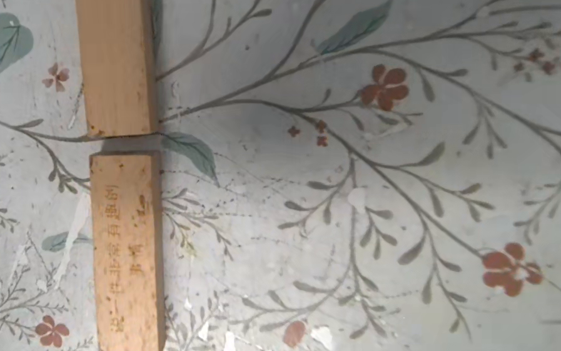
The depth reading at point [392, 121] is 16.6 cm.
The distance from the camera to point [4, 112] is 15.4 cm.
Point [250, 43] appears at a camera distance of 15.8 cm.
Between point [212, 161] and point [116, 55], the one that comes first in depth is point [116, 55].
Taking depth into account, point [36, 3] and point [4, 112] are 4.4 cm apart.
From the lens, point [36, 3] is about 14.9 cm away.
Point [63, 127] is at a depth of 15.7 cm.
